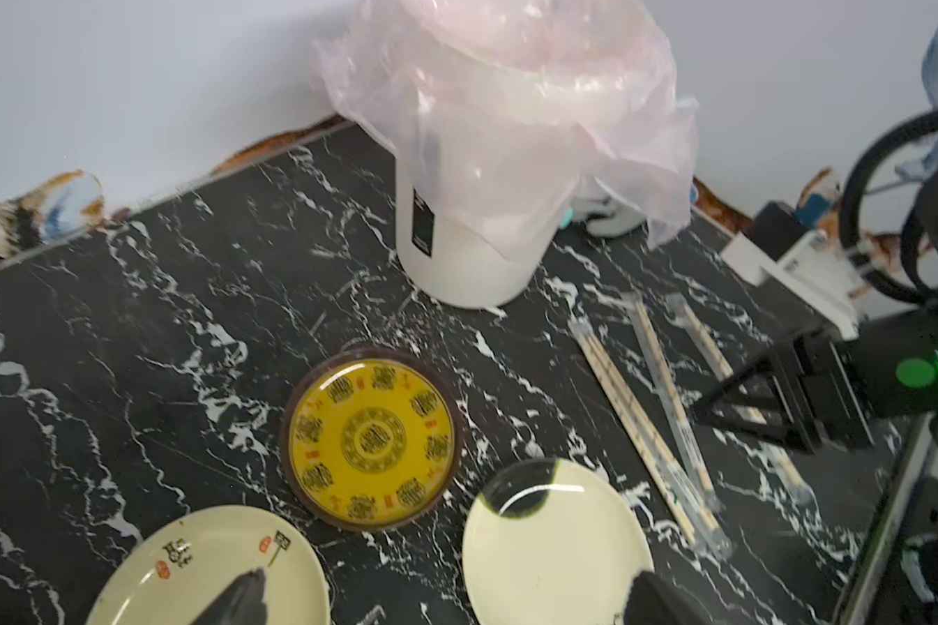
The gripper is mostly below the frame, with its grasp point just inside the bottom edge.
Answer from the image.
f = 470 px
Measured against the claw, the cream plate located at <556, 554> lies right.
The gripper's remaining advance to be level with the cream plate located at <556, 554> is 7.5 inches.
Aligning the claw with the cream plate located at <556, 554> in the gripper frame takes 3.2 inches right and 8.7 inches down.
